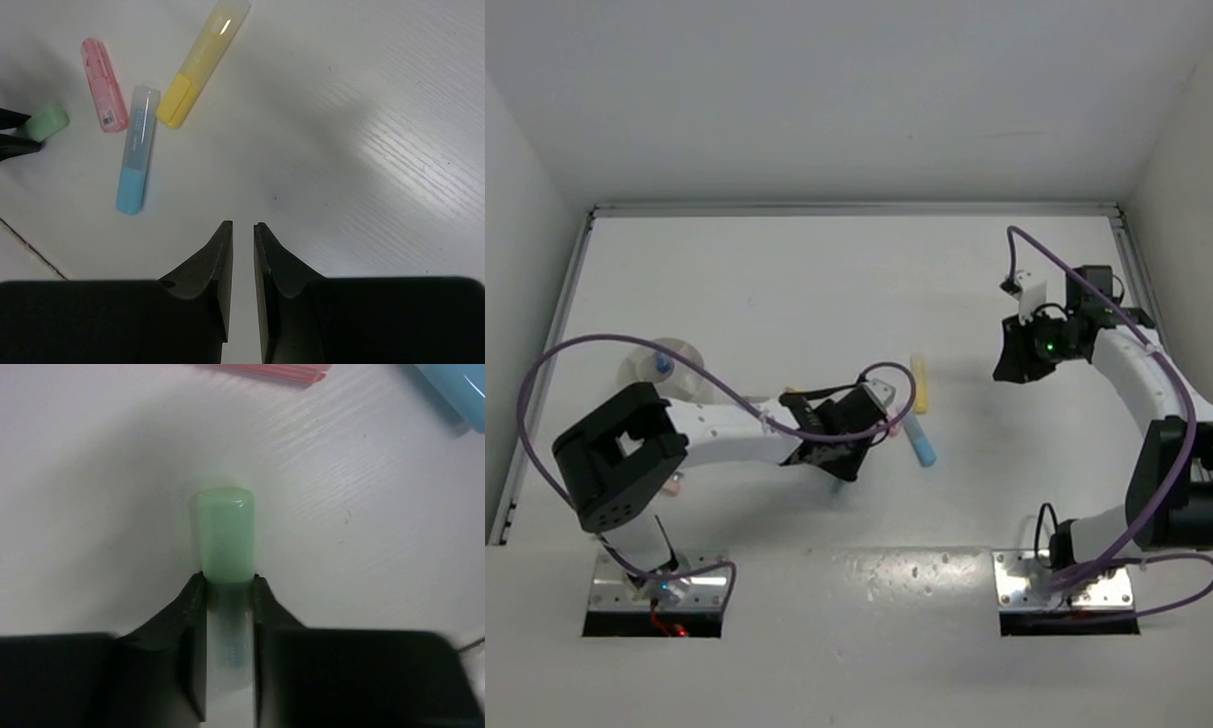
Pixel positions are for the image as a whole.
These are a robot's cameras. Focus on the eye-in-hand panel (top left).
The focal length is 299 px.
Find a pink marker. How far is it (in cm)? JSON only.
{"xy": [103, 85], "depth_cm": 26.6}
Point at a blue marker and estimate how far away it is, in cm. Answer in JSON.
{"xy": [135, 152], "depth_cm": 26.6}
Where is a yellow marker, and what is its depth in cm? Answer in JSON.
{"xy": [200, 65], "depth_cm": 23.4}
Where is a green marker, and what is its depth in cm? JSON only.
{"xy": [47, 121], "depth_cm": 29.3}
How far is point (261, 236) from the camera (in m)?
0.120
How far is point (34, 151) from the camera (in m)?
0.306
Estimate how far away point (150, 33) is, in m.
0.253
